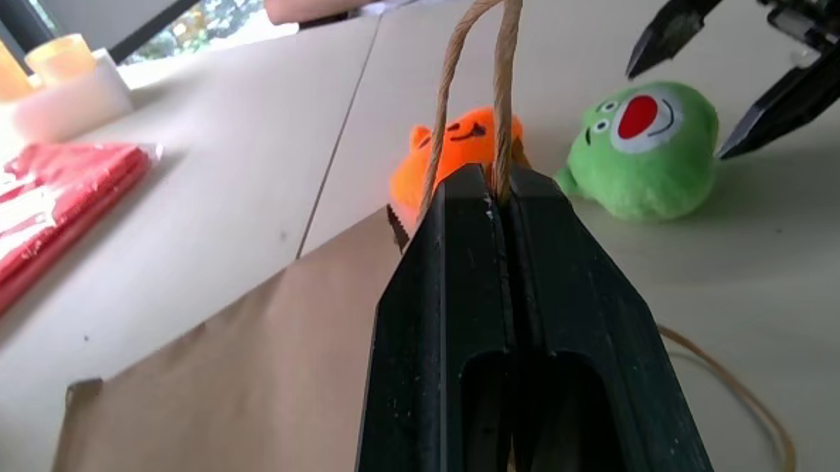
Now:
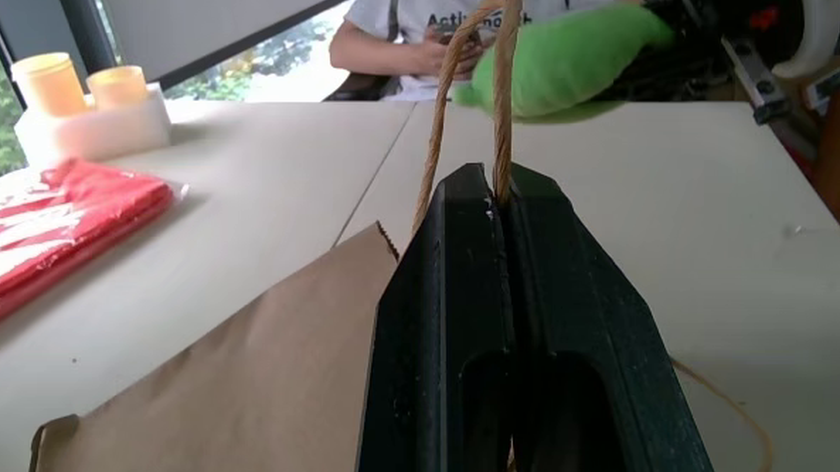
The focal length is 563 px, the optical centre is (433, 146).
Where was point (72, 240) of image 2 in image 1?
[53, 222]
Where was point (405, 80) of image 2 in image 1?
[364, 1]
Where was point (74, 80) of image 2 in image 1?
[11, 61]
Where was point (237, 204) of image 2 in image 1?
[217, 153]
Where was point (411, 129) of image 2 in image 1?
[381, 43]
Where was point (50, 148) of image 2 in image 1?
[7, 137]
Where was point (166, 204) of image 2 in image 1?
[143, 168]
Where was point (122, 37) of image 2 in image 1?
[55, 12]
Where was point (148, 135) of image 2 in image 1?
[107, 104]
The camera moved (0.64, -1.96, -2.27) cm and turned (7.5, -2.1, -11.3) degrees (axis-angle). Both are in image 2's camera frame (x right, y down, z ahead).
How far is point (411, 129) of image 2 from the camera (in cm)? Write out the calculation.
Same point in image 1: (381, 43)
Lens distortion: small
With the camera's turn undone = (381, 43) rotated by (-7.5, 2.1, 11.3) degrees = (416, 111)
Disparity in y = 111 − 129 = -18 px
Pixels from centre = 111 − 146 = -35 px
Depth = (focal length × move down − pixels from centre × move ahead) / disparity = (563 × (-1.96) − (-35) × (-2.27)) / (-18) = (-1103.48 − 79.45) / (-18) = -1182.93 / (-18) = 65.7 cm
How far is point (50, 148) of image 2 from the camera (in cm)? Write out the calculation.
Same point in image 1: (7, 137)
Lens distortion: too large to triangulate
Depth by eye ≈ 60.4 cm
